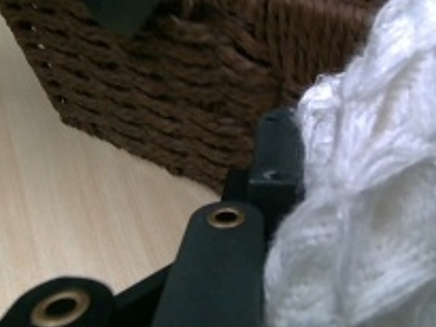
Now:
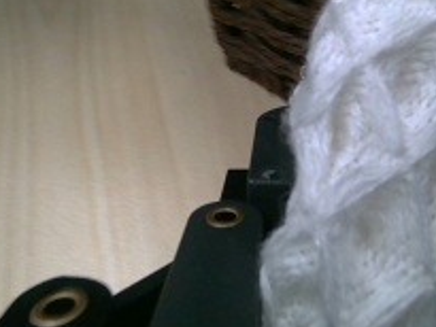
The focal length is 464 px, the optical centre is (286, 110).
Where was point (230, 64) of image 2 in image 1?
[64, 121]
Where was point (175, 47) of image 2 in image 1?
[26, 114]
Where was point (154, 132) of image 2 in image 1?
[8, 172]
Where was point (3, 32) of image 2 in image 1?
out of view
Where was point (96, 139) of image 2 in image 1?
out of view
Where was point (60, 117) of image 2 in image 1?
out of view
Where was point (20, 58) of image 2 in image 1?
out of view
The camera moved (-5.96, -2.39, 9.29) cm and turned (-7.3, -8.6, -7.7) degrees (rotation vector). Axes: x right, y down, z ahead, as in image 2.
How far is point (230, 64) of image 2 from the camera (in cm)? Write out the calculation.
Match in image 1: (64, 121)
Lens distortion: small
Without the rotation = (64, 121) rotated by (7.3, 8.6, 7.7) degrees = (147, 39)
Shift in x = 147 − 230 = -83 px
Pixels from centre = 147 − 286 = -139 px
Depth = (focal length × move right − pixels from centre × move ahead) / shift = (464 × (-5.96) − (-139) × 9.29) / (-83) = (-2765.44 − (-1291.31)) / (-83) = -1474.13 / (-83) = 17.8 cm
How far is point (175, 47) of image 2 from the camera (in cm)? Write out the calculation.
Match in image 1: (26, 114)
Lens distortion: small
Without the rotation = (26, 114) rotated by (7.3, 8.6, 7.7) degrees = (114, 28)
Shift in x = 114 − 175 = -61 px
Pixels from centre = 114 − 286 = -172 px
Depth = (focal length × move right − pixels from centre × move ahead) / shift = (464 × (-5.96) − (-172) × 9.29) / (-61) = (-2765.44 − (-1597.88)) / (-61) = -1167.56 / (-61) = 19.1 cm
